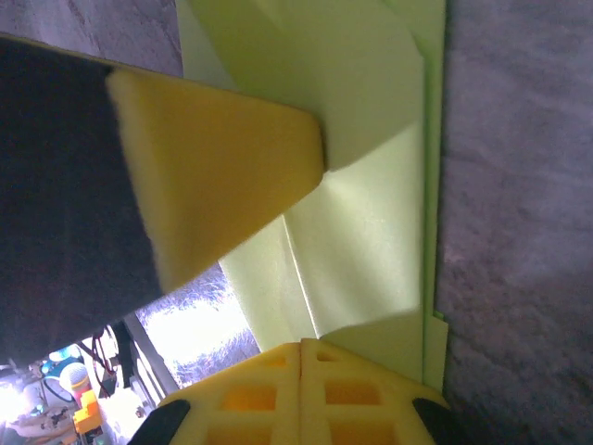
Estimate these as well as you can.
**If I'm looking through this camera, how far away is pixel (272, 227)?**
roughly 9.3 centimeters

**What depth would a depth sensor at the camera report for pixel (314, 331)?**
roughly 9.1 centimeters

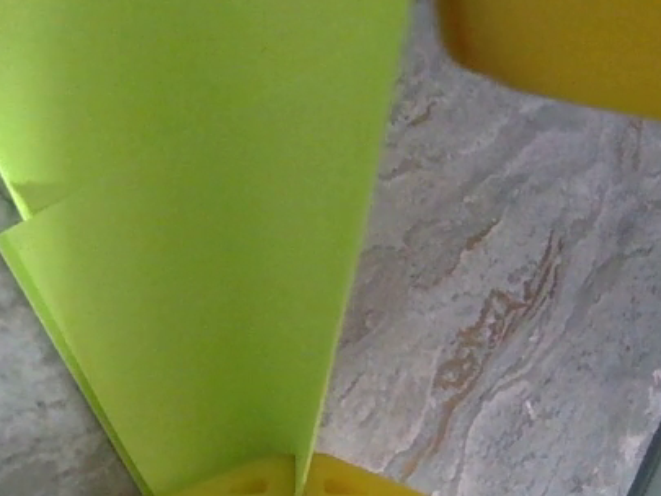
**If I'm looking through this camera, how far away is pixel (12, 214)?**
roughly 6.8 centimeters

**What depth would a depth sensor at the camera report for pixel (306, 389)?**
roughly 9.5 centimeters

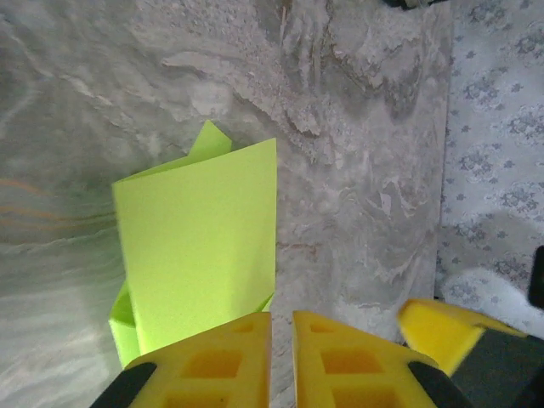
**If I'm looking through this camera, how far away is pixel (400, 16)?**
roughly 31.8 centimeters

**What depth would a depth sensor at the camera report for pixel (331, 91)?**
roughly 23.4 centimeters

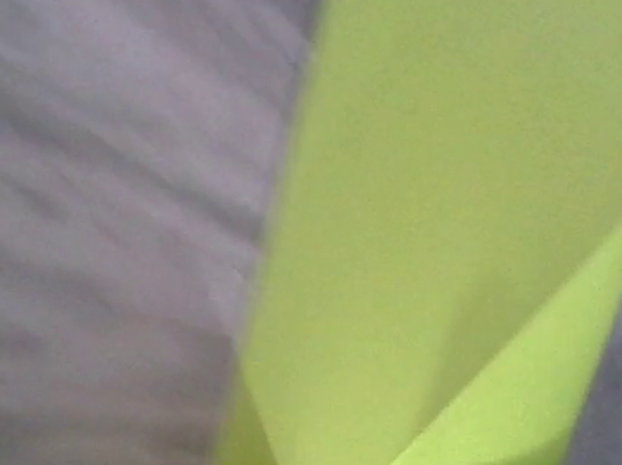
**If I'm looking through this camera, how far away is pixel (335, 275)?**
roughly 8.7 centimeters

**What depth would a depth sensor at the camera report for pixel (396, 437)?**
roughly 10.3 centimeters

